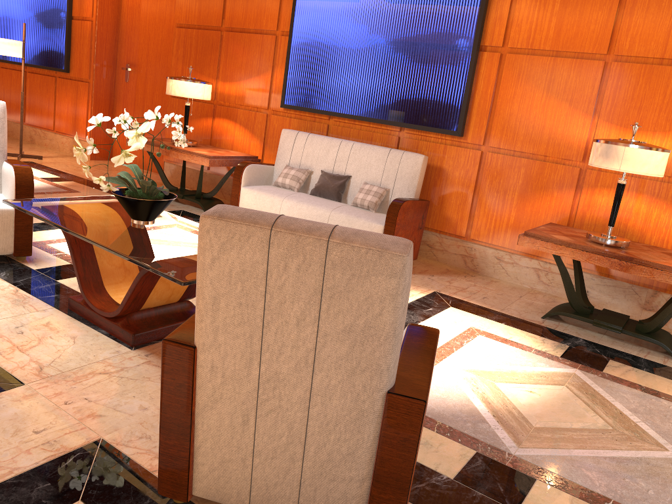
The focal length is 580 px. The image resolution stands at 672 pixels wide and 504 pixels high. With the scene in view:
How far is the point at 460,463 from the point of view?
87.1 inches

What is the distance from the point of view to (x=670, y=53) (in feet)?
13.3

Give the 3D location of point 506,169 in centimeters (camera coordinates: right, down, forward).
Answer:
(141, -49, 479)

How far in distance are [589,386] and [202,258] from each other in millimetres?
2427

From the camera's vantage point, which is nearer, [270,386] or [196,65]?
[270,386]

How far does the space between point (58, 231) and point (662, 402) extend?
418cm

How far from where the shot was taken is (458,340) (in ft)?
11.3

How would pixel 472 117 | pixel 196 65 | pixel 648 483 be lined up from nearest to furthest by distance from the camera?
pixel 648 483, pixel 472 117, pixel 196 65

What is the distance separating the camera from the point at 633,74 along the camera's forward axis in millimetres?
4204

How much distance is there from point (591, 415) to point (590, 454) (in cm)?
38

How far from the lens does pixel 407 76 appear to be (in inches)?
203

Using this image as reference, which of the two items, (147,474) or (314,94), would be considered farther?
(314,94)

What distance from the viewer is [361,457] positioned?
1.55 meters

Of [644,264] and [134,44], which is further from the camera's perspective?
[134,44]

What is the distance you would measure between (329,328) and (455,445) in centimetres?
118

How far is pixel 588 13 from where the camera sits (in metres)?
4.33

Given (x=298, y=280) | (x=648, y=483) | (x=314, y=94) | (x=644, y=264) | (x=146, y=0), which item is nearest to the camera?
(x=298, y=280)

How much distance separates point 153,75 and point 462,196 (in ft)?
15.5

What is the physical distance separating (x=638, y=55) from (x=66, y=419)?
423 centimetres

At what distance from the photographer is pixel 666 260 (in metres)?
3.61

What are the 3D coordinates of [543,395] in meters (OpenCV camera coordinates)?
(1.03, 0.83, 2.89)

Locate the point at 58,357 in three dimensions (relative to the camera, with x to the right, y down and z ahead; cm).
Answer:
(-122, 57, 256)

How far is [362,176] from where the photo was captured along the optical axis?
520 cm
